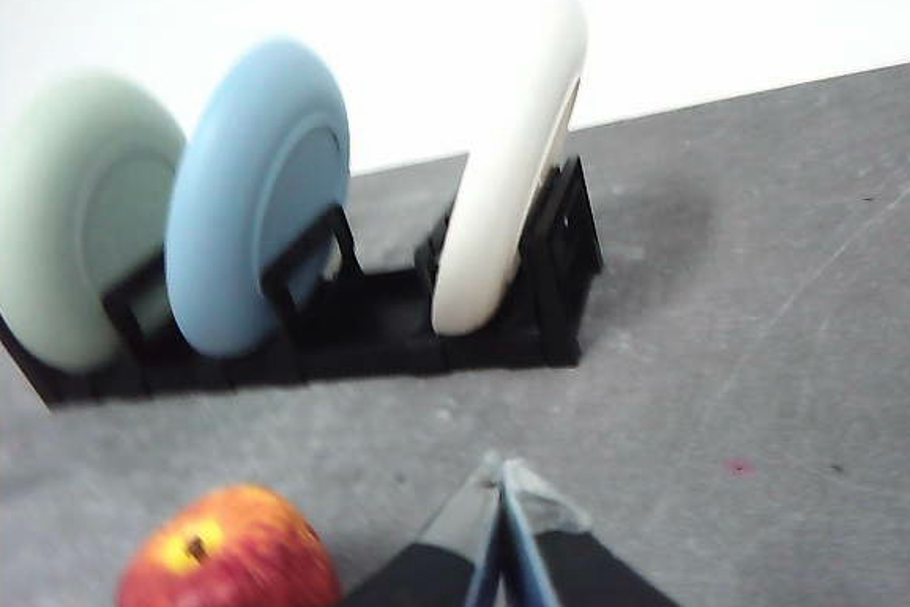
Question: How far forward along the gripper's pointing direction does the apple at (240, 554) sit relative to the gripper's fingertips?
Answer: In the gripper's forward direction, the gap from the tips to the apple at (240, 554) measures 8.1 centimeters.

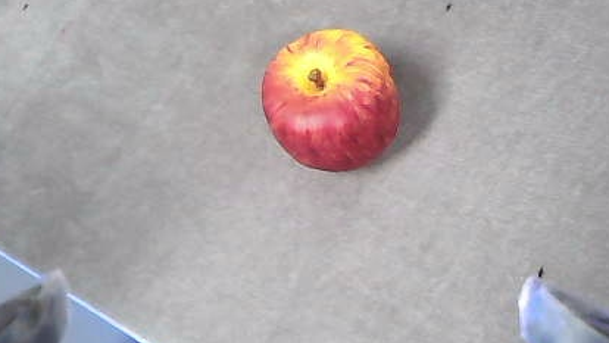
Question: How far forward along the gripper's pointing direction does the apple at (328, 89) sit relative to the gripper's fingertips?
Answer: In the gripper's forward direction, the gap from the tips to the apple at (328, 89) measures 20.4 centimeters.

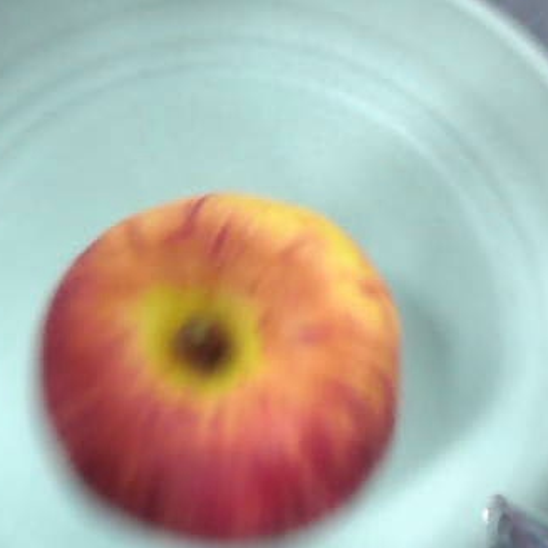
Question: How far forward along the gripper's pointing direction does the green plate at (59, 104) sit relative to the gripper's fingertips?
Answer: In the gripper's forward direction, the gap from the tips to the green plate at (59, 104) measures 10.3 centimeters.

